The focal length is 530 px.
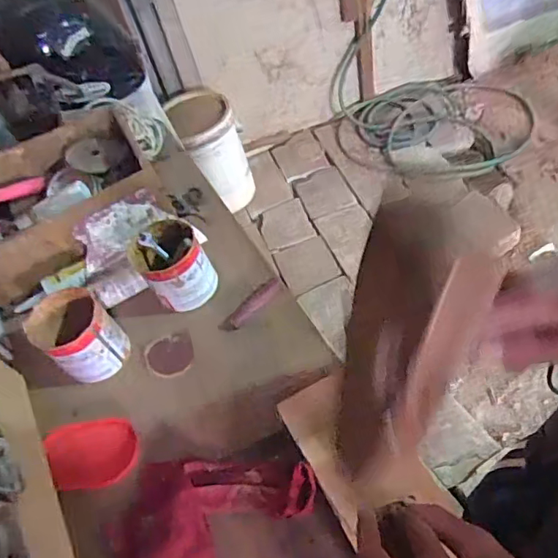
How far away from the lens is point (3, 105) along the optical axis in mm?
1078

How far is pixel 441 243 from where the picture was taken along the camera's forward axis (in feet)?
6.293

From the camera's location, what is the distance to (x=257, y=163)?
7.653 feet

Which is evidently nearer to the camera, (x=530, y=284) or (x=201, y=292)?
(x=530, y=284)

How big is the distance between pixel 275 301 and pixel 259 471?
0.274m

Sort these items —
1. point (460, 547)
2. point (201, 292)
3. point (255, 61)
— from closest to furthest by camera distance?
point (460, 547), point (201, 292), point (255, 61)

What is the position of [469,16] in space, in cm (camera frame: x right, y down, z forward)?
(83.1, -110.9, 237.2)

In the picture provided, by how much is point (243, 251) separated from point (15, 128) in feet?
1.630

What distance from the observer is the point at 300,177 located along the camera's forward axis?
89.18 inches

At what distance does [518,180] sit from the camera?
206.4 cm

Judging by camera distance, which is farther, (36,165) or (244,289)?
(36,165)

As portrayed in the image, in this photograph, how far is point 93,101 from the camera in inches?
50.60

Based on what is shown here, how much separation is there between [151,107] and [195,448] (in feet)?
3.022

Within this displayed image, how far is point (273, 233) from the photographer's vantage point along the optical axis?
2074mm

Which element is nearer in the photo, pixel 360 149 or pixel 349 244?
pixel 349 244

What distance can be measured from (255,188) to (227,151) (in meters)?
0.173

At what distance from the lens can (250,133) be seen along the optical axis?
7.544 feet

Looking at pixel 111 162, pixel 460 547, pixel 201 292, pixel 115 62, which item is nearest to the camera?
pixel 460 547

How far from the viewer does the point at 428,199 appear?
6.745ft

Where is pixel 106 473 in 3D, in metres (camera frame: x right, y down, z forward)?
(-0.242, 0.278, 0.754)

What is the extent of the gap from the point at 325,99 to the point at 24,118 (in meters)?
1.511

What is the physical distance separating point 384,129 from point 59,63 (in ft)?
4.578

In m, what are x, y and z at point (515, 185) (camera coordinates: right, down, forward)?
(0.933, -0.362, 2.050)
